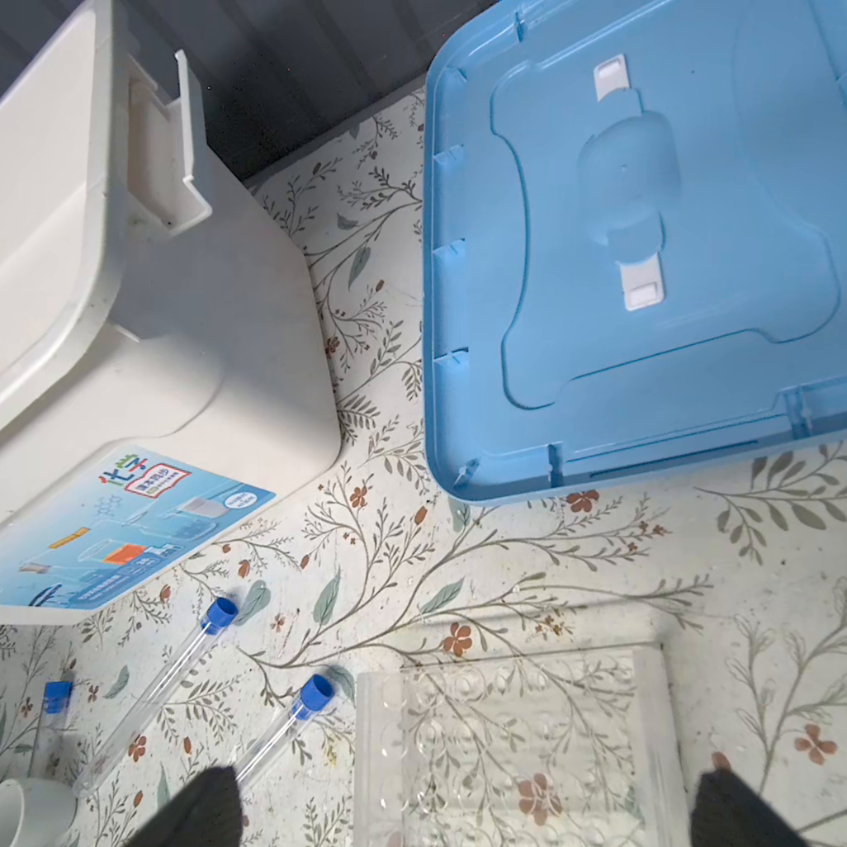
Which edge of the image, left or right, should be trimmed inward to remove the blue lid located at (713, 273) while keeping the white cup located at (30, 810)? right
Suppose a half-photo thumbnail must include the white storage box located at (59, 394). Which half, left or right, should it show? left
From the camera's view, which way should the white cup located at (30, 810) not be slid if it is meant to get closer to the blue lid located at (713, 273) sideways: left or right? left
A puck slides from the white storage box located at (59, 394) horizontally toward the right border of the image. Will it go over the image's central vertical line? yes
